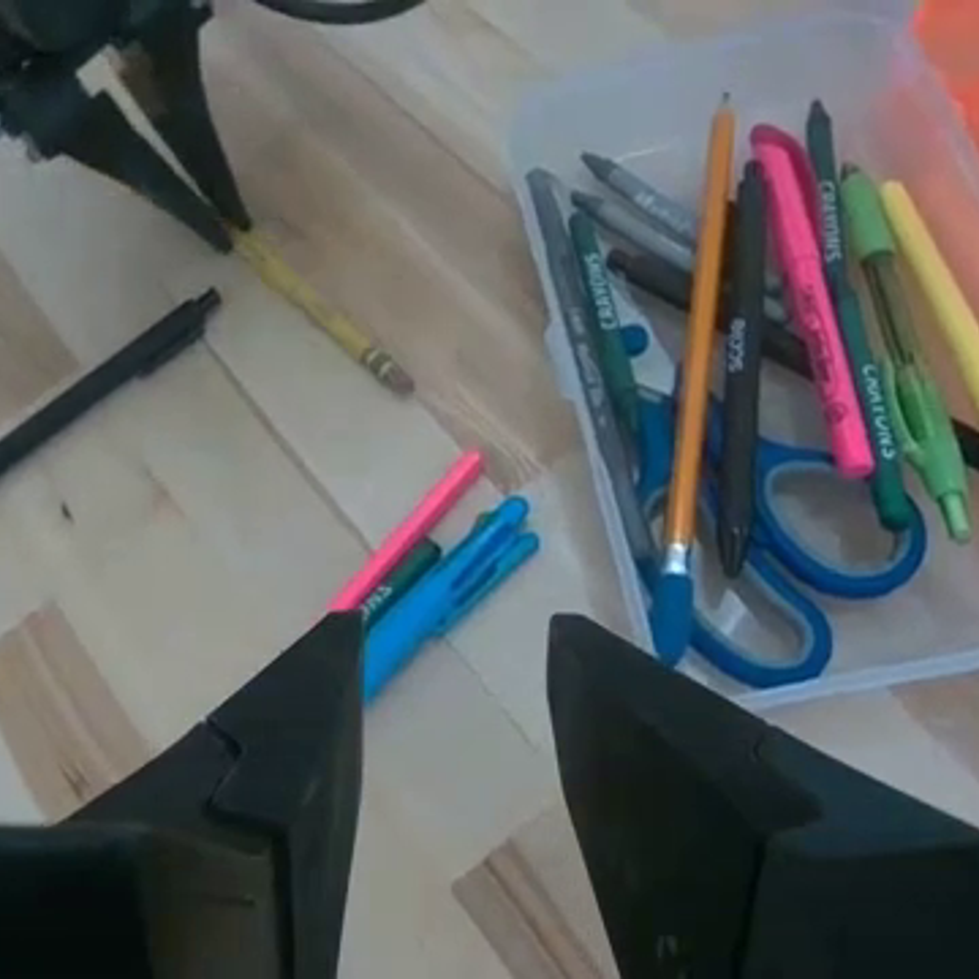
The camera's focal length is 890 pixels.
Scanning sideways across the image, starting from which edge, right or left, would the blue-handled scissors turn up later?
left
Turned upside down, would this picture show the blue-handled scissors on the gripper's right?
no
